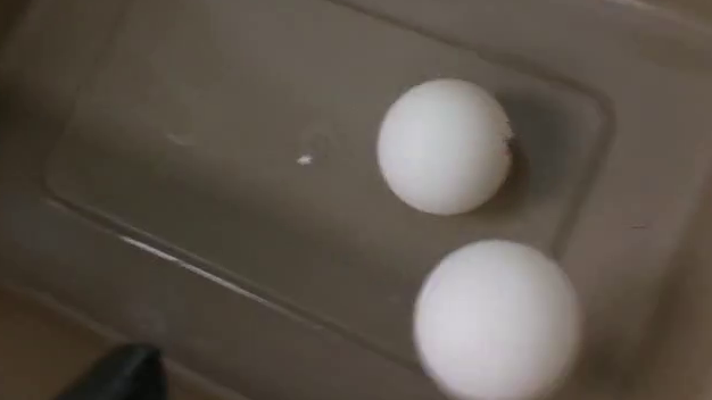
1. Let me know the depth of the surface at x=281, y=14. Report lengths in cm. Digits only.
35
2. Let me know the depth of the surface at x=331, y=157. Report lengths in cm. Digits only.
34
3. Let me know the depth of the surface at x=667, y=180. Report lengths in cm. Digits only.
31
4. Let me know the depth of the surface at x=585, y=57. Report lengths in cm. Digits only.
32
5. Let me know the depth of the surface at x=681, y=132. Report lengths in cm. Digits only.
31
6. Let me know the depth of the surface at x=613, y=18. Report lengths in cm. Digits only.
32
